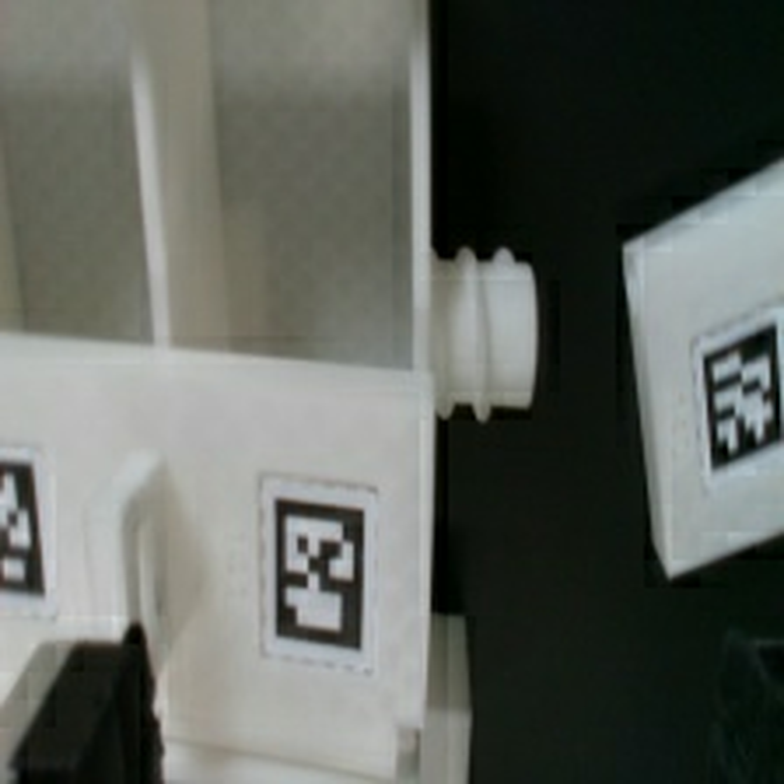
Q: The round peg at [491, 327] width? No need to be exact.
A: 1 inch
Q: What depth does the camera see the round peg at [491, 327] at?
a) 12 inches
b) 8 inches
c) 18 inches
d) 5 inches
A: d) 5 inches
